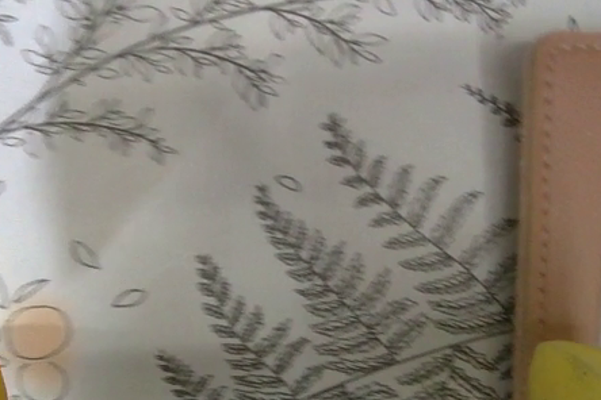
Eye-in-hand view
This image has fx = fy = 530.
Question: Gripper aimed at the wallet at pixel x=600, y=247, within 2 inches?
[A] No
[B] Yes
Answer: [A]

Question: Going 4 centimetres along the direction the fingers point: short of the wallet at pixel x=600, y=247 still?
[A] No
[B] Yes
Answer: [A]

